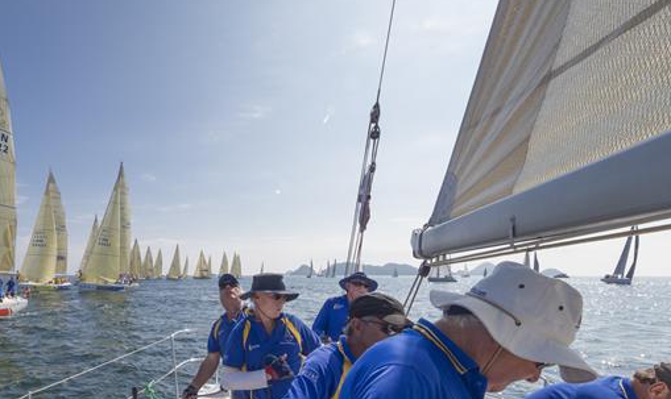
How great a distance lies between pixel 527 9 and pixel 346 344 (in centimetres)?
200

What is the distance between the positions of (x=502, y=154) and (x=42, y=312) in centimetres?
2592

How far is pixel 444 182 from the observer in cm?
287

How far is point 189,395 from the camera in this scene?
107 inches

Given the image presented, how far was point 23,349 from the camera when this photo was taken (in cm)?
1062

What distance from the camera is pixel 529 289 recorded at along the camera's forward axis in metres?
1.21

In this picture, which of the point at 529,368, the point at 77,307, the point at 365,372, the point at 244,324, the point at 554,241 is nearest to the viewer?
the point at 365,372

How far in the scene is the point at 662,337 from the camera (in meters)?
19.3

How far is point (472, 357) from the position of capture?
1196 mm

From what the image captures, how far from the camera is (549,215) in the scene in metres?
1.35

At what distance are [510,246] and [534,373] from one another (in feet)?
2.12

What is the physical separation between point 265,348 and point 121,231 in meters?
40.7

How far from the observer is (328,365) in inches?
71.9

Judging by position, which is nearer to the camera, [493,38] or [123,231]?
[493,38]

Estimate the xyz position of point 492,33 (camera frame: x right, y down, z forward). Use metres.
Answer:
(0.86, -0.95, 2.51)

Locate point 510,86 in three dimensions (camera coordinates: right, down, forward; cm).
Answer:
(92, -61, 239)

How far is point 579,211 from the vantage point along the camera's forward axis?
4.05ft

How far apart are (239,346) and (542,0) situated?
2.89 meters

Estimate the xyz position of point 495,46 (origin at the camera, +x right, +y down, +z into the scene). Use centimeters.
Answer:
(88, -88, 252)

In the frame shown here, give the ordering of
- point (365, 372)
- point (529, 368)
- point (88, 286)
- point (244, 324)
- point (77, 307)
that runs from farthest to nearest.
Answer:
1. point (88, 286)
2. point (77, 307)
3. point (244, 324)
4. point (529, 368)
5. point (365, 372)

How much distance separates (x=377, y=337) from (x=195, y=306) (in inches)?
1179

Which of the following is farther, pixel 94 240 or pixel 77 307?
pixel 94 240

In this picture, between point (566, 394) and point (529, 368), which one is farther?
point (566, 394)
